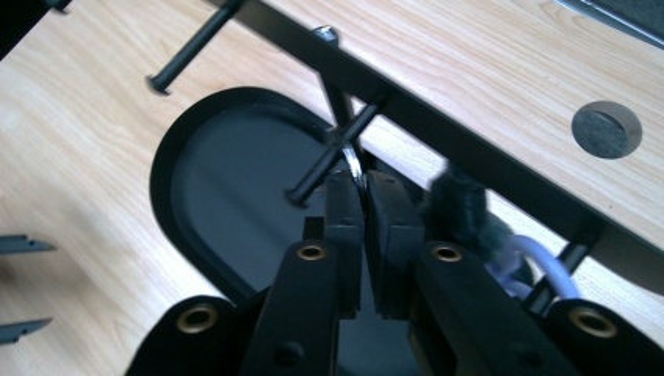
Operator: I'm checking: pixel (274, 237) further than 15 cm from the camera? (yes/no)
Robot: Yes.
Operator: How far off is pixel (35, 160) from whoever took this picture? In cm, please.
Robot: 34.3 cm or so.
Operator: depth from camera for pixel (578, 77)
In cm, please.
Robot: 28.2 cm or so.
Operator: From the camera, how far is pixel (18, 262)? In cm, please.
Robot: The depth is 31.9 cm.
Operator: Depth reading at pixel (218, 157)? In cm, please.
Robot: Depth: 31.0 cm.
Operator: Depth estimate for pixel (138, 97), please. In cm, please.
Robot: It's roughly 34.3 cm from the lens.
